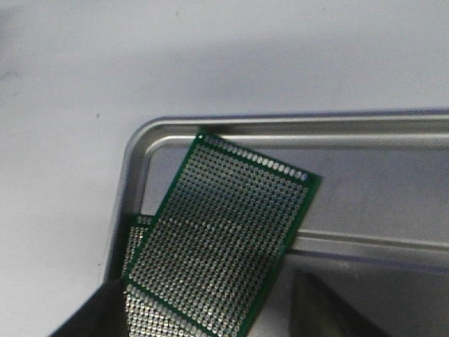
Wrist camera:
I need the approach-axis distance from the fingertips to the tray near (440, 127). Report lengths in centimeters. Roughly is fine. 6 centimeters
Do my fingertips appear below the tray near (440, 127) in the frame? Yes
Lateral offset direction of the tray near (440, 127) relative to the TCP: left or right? Right
